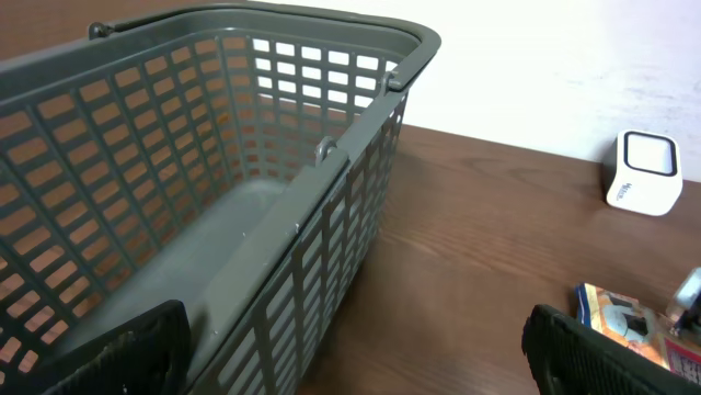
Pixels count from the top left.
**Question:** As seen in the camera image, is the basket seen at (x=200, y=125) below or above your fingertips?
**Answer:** above

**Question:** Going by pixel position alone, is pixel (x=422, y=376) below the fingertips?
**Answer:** yes

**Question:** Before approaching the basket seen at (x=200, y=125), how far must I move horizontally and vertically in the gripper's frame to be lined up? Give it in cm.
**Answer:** left: 19.8, down: 4.8

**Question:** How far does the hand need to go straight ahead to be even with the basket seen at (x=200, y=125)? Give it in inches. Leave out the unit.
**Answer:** 15.2

